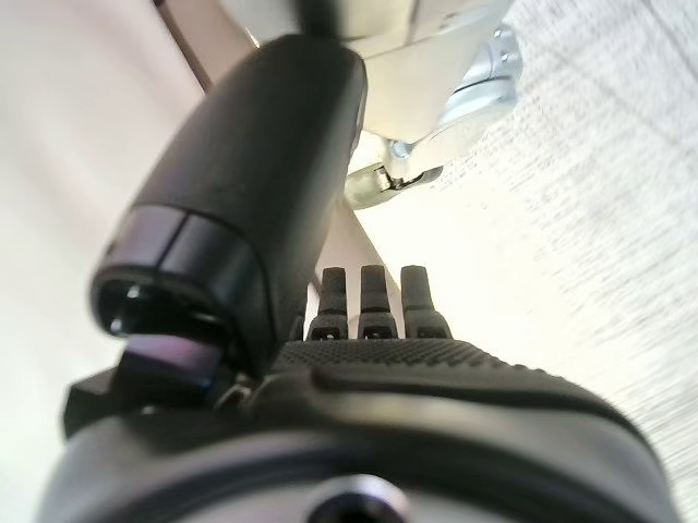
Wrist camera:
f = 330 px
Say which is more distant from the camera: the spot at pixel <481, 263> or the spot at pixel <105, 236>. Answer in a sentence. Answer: Between the spot at pixel <105, 236> and the spot at pixel <481, 263>, the one that lies farther from the camera is the spot at pixel <481, 263>.
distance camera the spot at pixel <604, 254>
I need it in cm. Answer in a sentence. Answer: Seen from the camera, the spot at pixel <604, 254> lies at a depth of 54.1 cm.
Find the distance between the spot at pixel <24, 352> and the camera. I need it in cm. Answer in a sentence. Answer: The estimated depth of the spot at pixel <24, 352> from the camera is 27.5 cm.
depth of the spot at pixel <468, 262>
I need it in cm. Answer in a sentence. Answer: Relative to the camera, the spot at pixel <468, 262> sits at a depth of 57.5 cm.
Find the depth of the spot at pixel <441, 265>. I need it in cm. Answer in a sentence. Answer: From the lens, the spot at pixel <441, 265> is about 58.3 cm away.
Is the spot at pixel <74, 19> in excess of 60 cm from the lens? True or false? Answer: false
